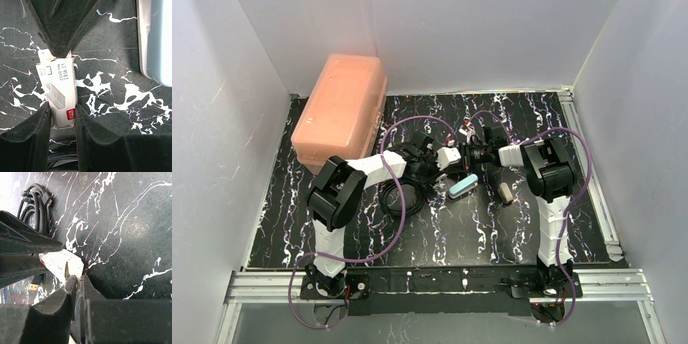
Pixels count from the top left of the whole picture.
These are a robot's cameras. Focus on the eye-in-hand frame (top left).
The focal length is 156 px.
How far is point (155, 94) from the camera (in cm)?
14.2
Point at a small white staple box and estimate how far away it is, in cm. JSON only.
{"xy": [59, 88], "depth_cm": 12.5}
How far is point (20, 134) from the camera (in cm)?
7.5
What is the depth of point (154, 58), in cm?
10.5
